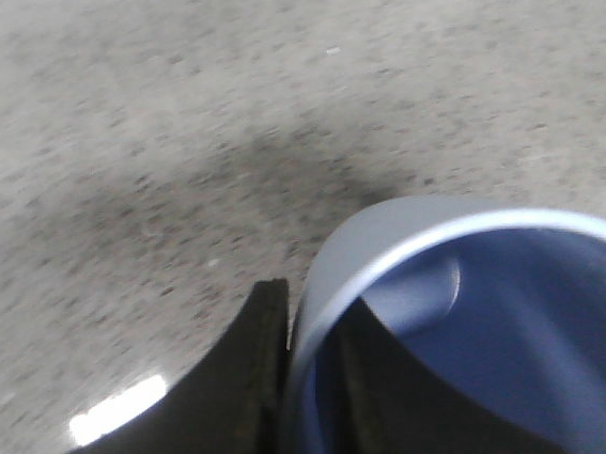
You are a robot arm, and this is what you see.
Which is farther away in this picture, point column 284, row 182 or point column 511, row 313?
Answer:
point column 284, row 182
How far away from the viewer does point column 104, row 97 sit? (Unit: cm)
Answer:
19.8
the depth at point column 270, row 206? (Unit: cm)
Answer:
20.9
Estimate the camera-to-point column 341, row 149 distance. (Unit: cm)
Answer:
21.4
